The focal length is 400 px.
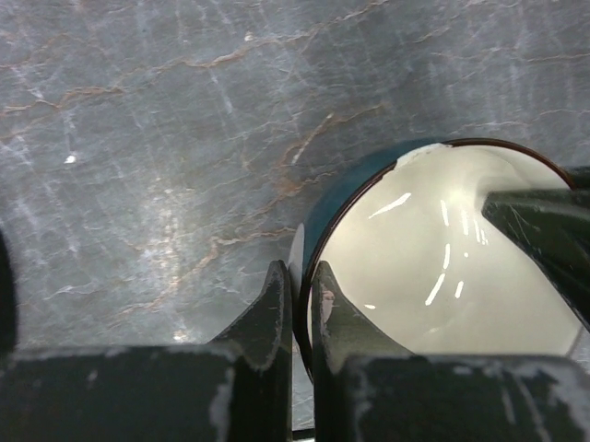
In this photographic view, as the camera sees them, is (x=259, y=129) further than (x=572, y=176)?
Yes

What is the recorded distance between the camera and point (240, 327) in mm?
88

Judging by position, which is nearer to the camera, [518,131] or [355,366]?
[355,366]

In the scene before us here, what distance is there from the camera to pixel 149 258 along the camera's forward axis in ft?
0.67

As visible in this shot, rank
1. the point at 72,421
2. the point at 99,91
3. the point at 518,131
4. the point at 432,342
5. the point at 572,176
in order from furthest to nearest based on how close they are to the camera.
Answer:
1. the point at 518,131
2. the point at 99,91
3. the point at 432,342
4. the point at 572,176
5. the point at 72,421

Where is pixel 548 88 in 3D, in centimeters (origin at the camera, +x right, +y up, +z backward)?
(14.3, 7.4, -21.7)

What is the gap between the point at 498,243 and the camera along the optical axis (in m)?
0.17

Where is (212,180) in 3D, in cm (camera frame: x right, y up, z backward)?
(-4.2, 2.0, -20.5)

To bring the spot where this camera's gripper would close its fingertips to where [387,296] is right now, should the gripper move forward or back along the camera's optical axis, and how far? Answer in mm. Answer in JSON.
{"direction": "forward", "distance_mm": 33}

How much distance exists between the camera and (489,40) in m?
0.21

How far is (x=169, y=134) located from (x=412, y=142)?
126 mm

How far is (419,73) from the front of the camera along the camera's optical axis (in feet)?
0.69

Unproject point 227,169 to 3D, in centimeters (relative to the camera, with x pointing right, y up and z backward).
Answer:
(-3.4, 2.6, -20.5)

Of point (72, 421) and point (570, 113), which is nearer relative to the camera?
point (72, 421)

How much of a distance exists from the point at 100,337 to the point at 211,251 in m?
0.07

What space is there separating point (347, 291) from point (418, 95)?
0.11m

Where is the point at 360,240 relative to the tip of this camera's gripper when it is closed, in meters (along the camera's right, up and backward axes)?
(0.026, 0.010, -0.029)

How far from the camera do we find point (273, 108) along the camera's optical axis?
20.4cm

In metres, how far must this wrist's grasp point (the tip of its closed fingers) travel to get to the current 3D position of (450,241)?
0.07

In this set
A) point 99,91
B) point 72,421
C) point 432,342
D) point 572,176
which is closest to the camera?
point 72,421

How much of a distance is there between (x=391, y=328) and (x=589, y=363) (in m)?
0.15

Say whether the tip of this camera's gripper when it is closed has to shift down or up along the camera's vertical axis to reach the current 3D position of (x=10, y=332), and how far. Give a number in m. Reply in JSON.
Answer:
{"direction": "down", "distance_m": 0.036}

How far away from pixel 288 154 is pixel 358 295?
0.08 meters

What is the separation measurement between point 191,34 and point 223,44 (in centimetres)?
1.6

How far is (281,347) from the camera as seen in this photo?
7.4 cm

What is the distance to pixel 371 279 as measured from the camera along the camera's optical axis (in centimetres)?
18.1

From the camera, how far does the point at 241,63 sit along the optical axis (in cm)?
20.1
